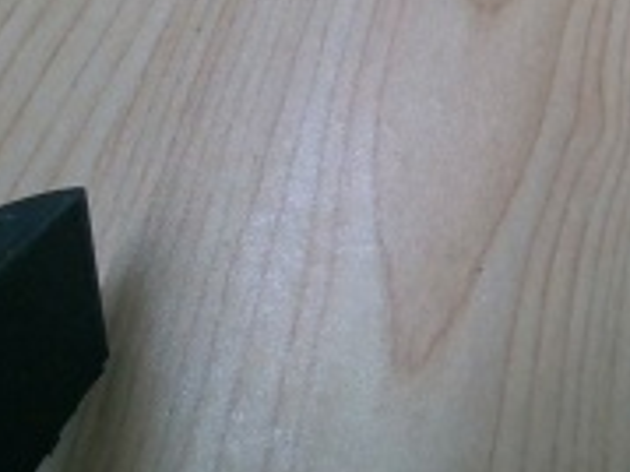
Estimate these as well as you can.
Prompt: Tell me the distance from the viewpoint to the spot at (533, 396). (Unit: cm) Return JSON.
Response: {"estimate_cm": 13.5}

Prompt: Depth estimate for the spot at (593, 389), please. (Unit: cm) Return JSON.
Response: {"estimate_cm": 13.4}

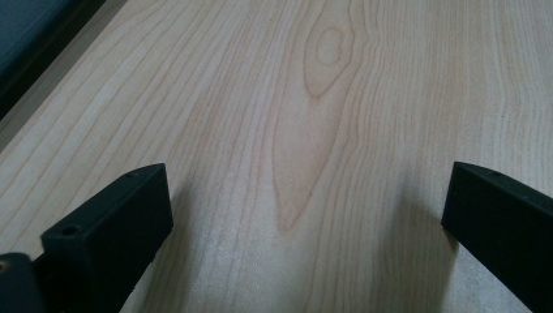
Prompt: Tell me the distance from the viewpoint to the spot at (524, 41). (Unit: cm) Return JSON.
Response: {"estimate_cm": 20.0}

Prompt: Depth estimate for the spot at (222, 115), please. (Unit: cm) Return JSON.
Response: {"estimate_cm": 16.3}

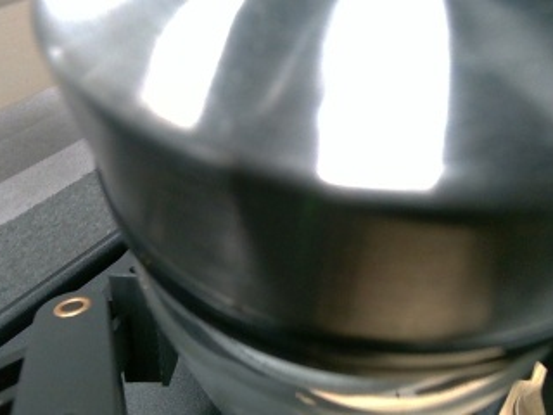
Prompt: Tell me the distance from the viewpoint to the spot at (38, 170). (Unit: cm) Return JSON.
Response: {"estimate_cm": 133.5}

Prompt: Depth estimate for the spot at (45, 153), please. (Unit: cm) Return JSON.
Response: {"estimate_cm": 139.0}

